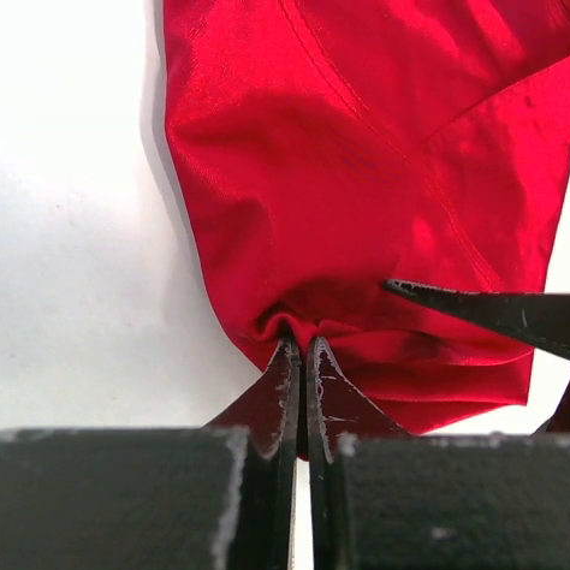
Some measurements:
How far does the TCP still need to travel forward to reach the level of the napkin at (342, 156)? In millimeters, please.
71

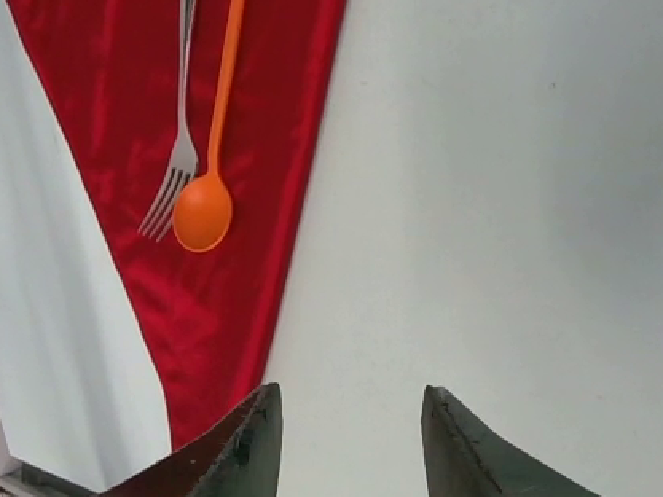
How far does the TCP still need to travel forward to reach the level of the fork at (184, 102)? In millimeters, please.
249

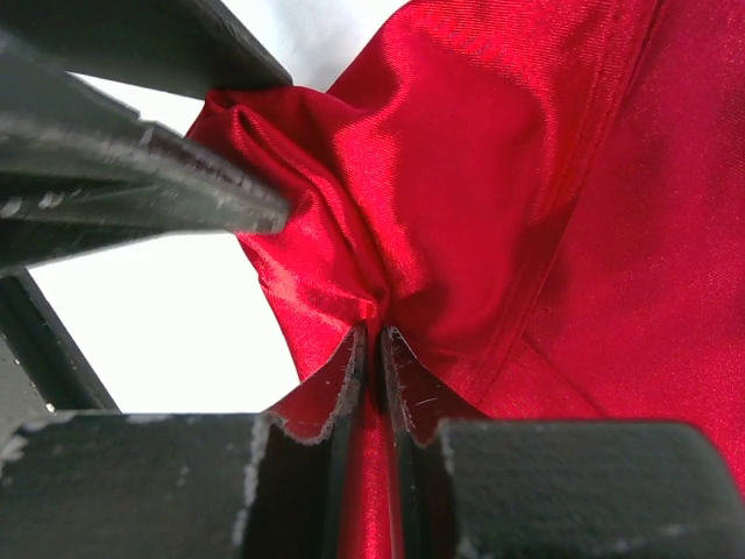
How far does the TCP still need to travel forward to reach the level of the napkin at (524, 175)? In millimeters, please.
29

